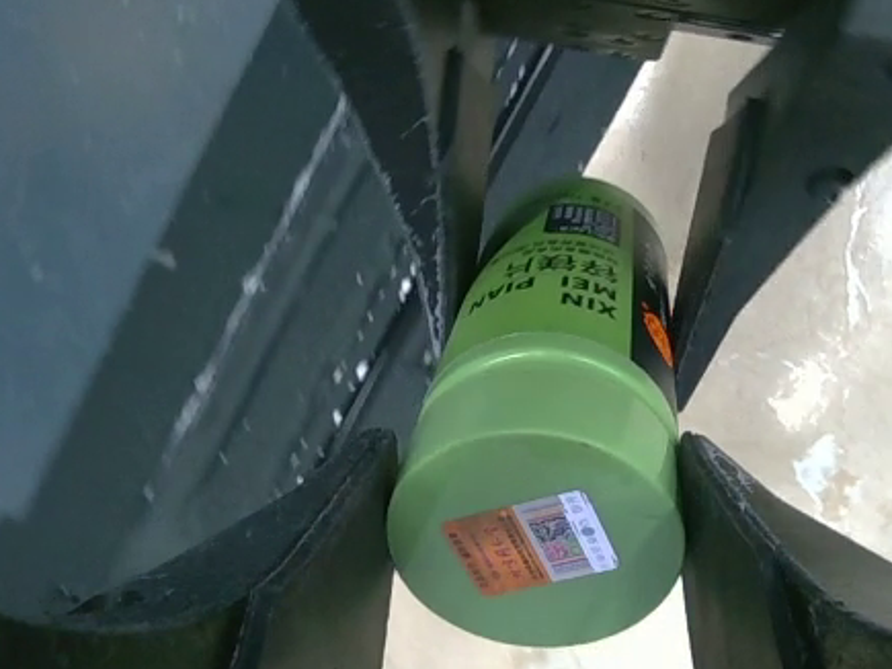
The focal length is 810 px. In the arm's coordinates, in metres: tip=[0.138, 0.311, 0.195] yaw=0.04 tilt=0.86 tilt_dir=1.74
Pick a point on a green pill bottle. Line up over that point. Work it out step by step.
Green pill bottle: pixel (538, 534)
Where the gripper would land: (539, 450)
Offset right in the image ≈ 0.003 m
Offset up in the image ≈ -0.011 m
Image right, in the arm's axes = (cos(yaw), sin(yaw)) = (cos(0.04), sin(0.04)) = (0.999, 0.040)
Image up, in the arm's axes = (-sin(yaw), cos(yaw)) = (-0.040, 0.999)
Move = offset right × image right + offset up × image up = 0.003 × (0.999, 0.040) + (-0.011) × (-0.040, 0.999) = (0.003, -0.011) m
New position = tip + move = (0.138, 0.311) + (0.003, -0.011) = (0.141, 0.300) m
Distance to move = √(0.003² + (-0.011)²) = 0.011 m
Lined up before moving (within 0.02 m)? 0.011 < 0.02, so yes
